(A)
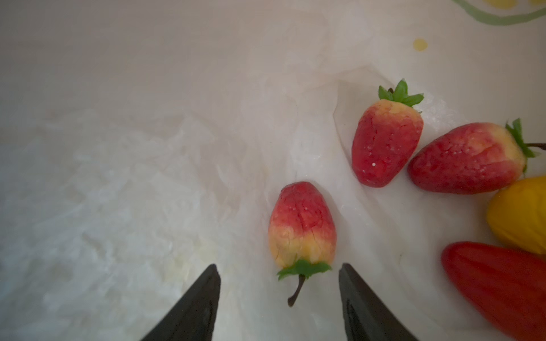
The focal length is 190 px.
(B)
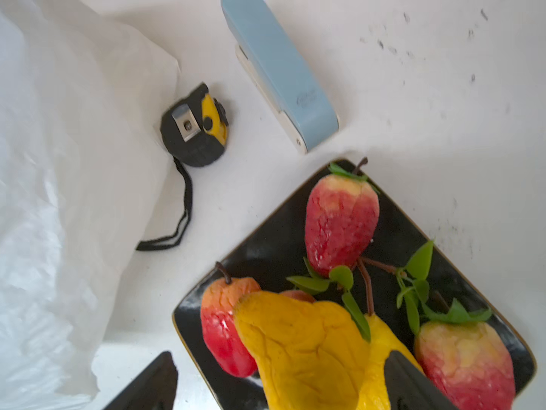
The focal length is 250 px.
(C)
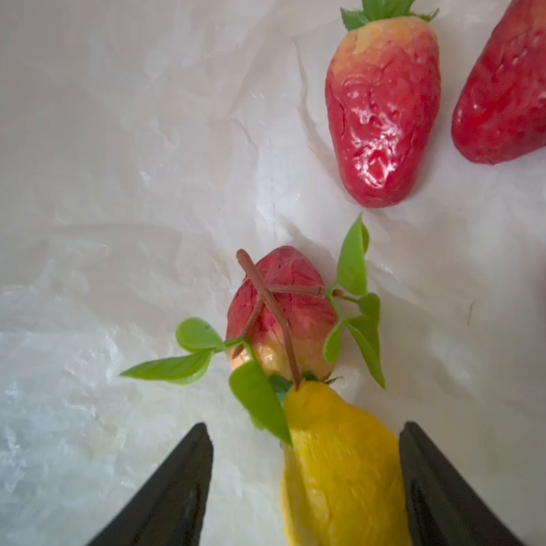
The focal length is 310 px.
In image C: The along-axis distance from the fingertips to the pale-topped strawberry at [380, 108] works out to 78 millimeters.
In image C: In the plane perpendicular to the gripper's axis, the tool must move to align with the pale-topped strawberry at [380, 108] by 34 millimeters right and 85 millimeters up.
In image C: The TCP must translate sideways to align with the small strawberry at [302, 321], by 1 millimeter right.
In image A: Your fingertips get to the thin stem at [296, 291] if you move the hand 15 millimeters right, 57 millimeters down and 28 millimeters forward.
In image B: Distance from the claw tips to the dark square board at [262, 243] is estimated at 132 millimeters.
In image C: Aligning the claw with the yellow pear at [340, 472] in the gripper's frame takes 12 millimeters right and 1 millimeter down.
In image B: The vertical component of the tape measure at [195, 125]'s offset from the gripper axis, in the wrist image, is 55 millimeters up.
